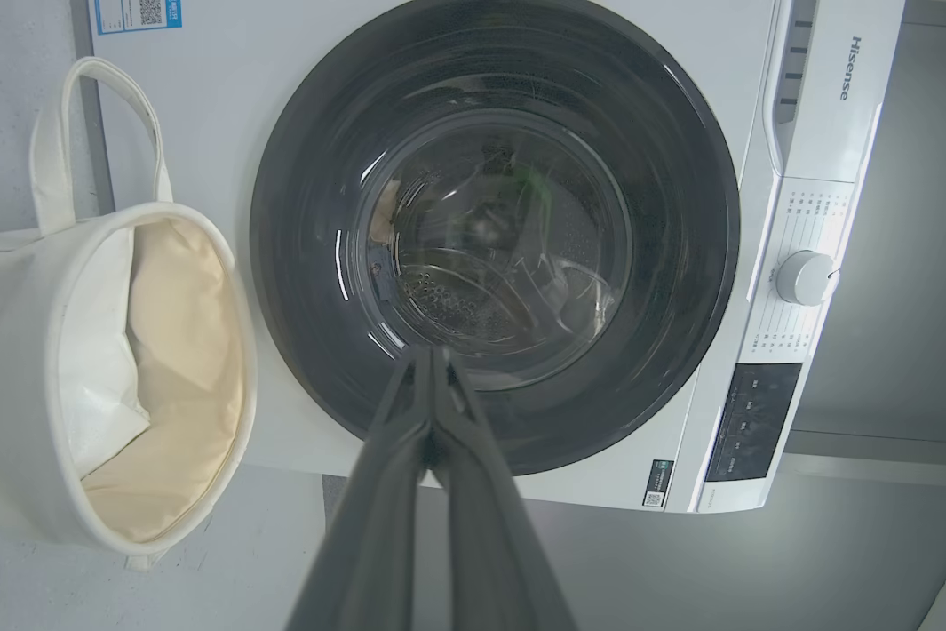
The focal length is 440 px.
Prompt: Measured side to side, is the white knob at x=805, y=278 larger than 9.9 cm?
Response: no

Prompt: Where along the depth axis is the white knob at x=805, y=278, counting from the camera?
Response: roughly 40.3 cm

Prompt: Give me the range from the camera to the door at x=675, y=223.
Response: roughly 39.1 cm

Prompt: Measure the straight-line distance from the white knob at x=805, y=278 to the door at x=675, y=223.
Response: roughly 14.2 cm

